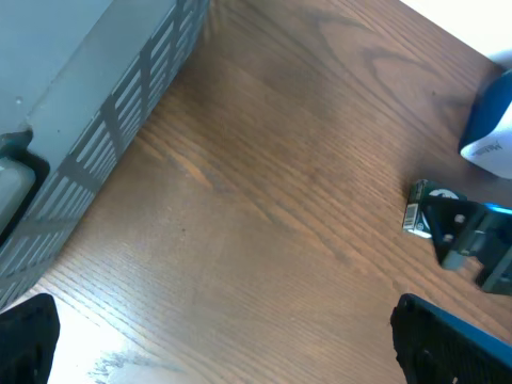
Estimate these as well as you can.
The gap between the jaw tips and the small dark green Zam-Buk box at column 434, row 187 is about 40.4cm.
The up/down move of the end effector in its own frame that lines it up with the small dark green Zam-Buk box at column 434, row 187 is 10.2cm down.
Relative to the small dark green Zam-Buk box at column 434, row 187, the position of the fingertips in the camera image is lower.
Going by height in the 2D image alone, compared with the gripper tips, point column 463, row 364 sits lower.
